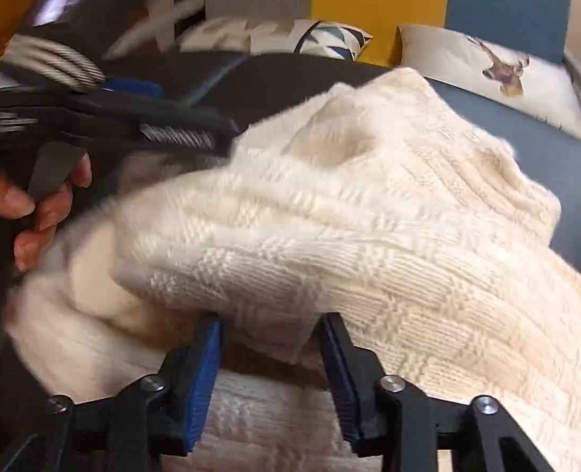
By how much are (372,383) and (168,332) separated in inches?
3.96

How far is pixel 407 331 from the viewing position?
11.9cm

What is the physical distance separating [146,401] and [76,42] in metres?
0.130

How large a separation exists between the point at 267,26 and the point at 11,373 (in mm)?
897

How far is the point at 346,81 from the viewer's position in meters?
0.394

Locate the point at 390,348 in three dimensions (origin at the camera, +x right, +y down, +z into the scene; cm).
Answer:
(4.0, 4.4, 12.0)

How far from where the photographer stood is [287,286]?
0.410ft

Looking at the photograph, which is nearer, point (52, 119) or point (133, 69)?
point (52, 119)

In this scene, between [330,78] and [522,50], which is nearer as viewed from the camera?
[330,78]

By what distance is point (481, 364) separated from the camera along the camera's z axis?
0.367 ft

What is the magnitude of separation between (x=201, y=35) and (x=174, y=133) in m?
0.815

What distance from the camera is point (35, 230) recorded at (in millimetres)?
133

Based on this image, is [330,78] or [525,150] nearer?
[525,150]

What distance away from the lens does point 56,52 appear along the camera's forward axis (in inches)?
3.36

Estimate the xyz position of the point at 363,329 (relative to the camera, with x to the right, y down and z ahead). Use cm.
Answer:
(2.9, 3.6, 12.2)

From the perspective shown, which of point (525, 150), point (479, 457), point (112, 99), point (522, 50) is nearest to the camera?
point (479, 457)

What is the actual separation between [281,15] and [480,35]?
595 millimetres

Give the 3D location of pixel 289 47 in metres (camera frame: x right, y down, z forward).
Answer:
(0.003, -0.442, 0.674)

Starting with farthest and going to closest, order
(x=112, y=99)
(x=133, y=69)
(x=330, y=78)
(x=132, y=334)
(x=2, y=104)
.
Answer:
1. (x=133, y=69)
2. (x=330, y=78)
3. (x=132, y=334)
4. (x=112, y=99)
5. (x=2, y=104)

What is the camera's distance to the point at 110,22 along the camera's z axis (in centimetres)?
10.0

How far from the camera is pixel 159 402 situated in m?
0.071

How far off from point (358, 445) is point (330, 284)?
65 mm

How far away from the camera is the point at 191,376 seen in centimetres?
8.2
